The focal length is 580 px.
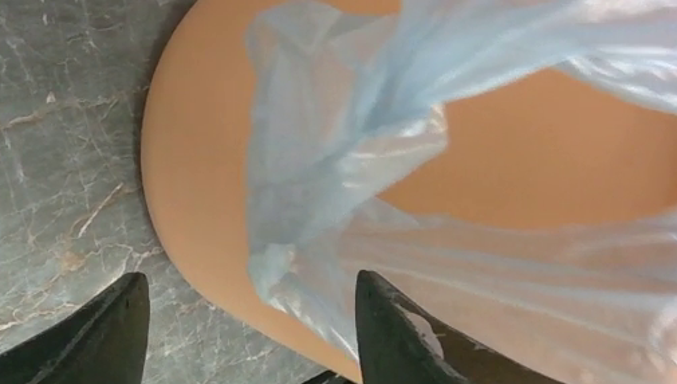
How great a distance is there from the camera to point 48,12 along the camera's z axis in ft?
0.765

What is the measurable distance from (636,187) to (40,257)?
0.233 meters

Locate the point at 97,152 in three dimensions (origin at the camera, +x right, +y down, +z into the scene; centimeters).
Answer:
(-11.5, -1.9, 26.4)

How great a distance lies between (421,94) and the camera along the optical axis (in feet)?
0.567

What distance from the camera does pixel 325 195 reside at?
0.186 metres

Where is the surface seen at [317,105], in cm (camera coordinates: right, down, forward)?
(-0.8, -2.8, 19.2)

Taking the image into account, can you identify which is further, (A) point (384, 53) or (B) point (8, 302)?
(B) point (8, 302)

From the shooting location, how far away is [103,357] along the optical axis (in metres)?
0.098

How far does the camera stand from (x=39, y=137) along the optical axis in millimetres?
239

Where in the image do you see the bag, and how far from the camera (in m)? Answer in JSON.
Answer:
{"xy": [538, 75], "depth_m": 0.180}

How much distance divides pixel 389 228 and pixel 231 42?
4.46 inches

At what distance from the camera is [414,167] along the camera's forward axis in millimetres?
184

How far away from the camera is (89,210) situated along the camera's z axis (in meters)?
0.266

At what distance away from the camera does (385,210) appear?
0.626ft

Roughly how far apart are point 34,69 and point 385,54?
0.500 feet

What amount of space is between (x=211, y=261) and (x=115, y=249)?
57mm

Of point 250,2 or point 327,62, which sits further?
point 250,2

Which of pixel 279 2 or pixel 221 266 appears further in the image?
pixel 221 266
